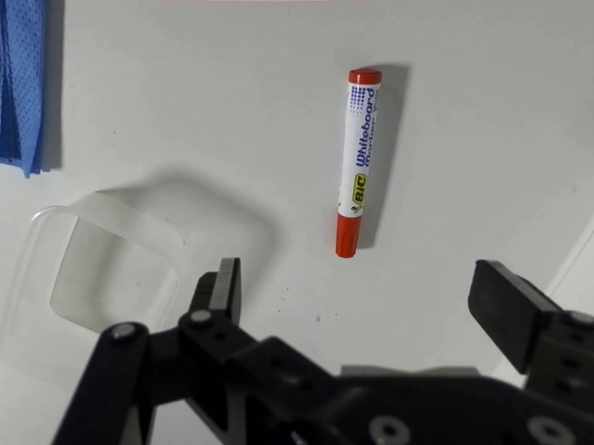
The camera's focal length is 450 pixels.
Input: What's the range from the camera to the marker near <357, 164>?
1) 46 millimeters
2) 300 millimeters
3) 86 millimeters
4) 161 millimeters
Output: 2)
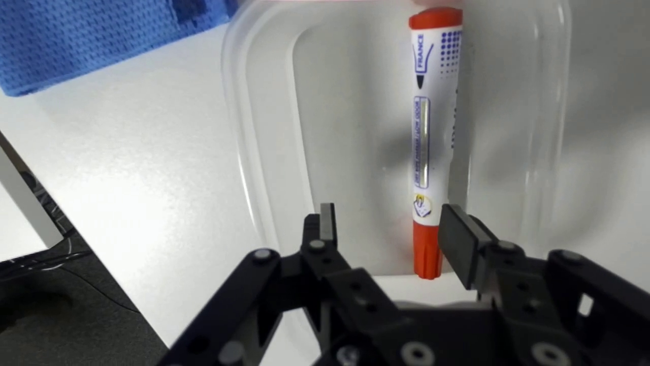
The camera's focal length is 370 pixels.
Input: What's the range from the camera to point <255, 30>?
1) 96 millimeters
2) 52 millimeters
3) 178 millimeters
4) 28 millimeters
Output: 3)
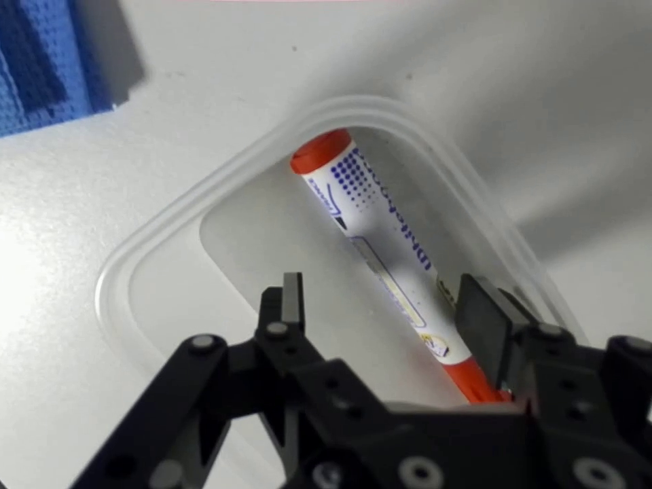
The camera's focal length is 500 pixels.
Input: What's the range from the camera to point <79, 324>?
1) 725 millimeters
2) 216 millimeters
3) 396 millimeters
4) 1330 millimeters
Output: 2)
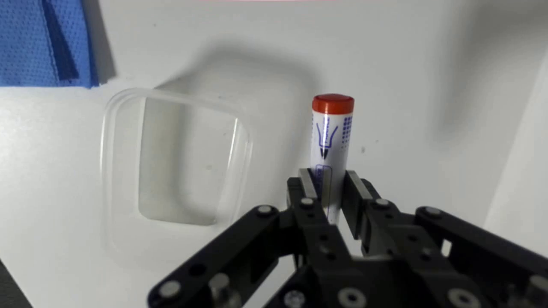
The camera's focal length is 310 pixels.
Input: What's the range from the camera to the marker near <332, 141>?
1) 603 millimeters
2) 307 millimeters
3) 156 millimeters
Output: 3)
